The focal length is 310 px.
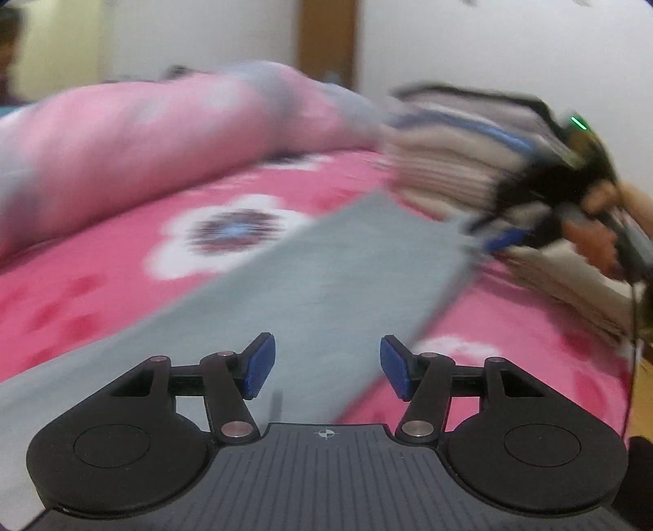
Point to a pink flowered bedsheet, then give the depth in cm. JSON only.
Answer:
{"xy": [102, 294], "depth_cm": 29.7}

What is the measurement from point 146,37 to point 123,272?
7.441 feet

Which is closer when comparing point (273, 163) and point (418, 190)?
point (418, 190)

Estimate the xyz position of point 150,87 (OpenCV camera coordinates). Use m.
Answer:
(-0.379, -0.388, 0.488)

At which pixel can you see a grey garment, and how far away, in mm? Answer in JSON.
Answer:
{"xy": [327, 266], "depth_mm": 343}

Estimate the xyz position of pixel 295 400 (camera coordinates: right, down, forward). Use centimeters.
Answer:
(-2.2, 9.0, 19.6)

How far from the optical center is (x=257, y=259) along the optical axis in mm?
355

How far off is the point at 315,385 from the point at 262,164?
24.52 inches

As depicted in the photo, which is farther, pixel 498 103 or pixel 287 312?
pixel 498 103

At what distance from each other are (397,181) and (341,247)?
0.891 ft

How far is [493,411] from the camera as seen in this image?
0.064 metres

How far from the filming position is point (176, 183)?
20.46 inches

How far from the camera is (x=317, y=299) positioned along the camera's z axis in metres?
0.294

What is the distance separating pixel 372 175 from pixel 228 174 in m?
0.327

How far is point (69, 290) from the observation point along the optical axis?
29.3cm

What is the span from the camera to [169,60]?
1.646 meters

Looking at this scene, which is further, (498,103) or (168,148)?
(168,148)

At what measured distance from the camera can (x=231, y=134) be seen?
56.5 cm

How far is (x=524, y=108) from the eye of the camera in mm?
301
